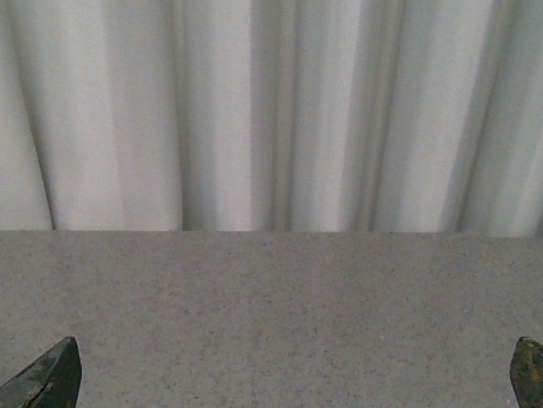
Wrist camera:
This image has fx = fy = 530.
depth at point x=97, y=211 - 0.692 m
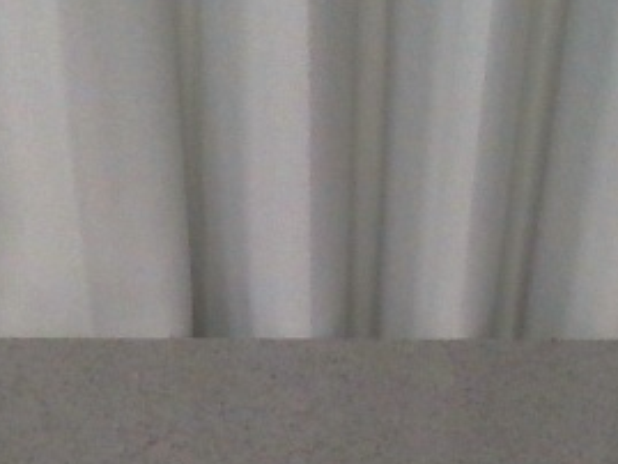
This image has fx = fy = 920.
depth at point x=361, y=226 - 0.726 m
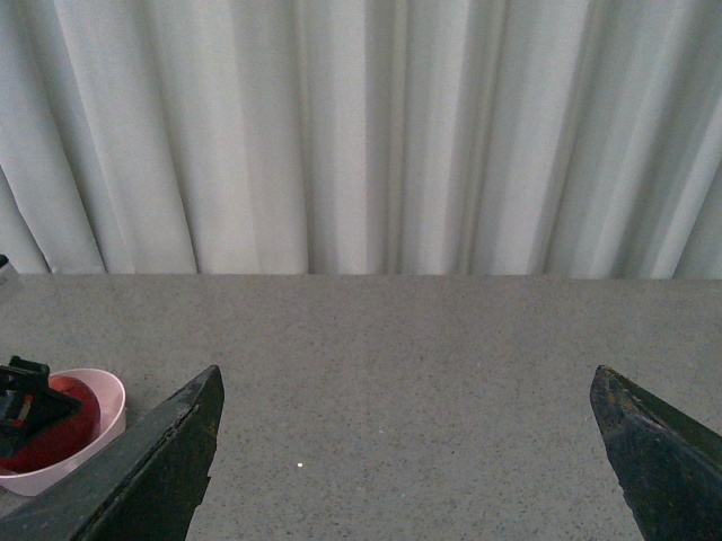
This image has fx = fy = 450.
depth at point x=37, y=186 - 0.614 m
